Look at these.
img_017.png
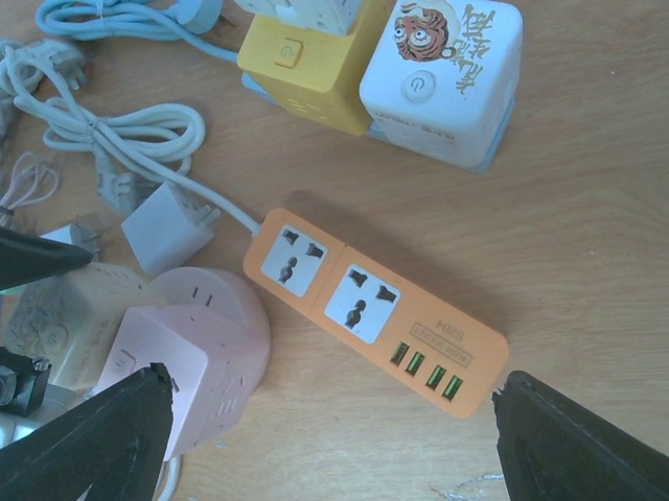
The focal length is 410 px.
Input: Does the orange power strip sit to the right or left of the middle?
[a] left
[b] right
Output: b
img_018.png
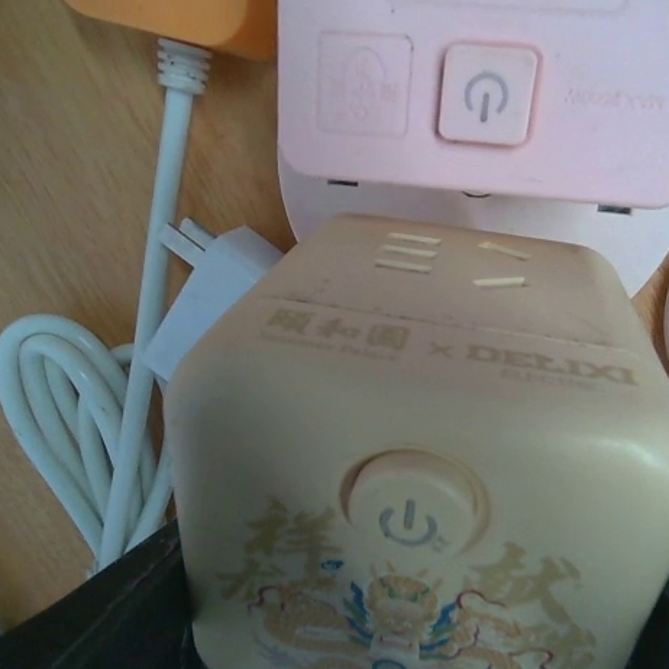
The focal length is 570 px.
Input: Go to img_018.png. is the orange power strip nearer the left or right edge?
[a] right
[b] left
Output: b
